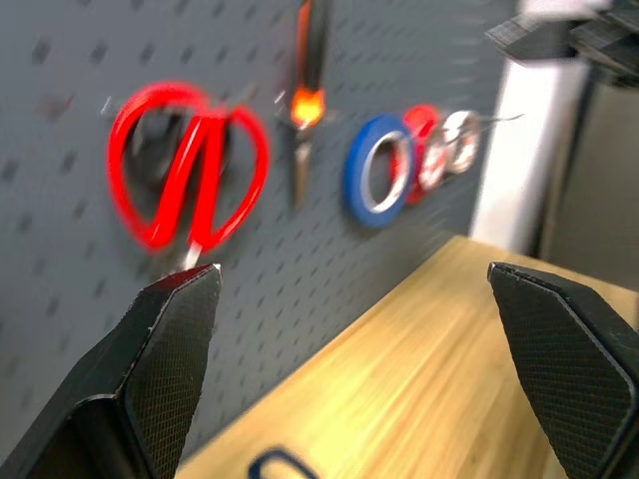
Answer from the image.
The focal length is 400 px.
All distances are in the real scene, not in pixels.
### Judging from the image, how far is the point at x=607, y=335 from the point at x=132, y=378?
Approximately 7.8 centimeters

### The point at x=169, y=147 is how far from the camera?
Approximately 20.0 centimeters

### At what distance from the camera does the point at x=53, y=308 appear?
Approximately 20.6 centimeters

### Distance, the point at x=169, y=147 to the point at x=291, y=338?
Approximately 24.6 centimeters

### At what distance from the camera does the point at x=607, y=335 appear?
Approximately 6.6 centimeters

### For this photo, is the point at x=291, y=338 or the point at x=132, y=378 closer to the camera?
The point at x=132, y=378

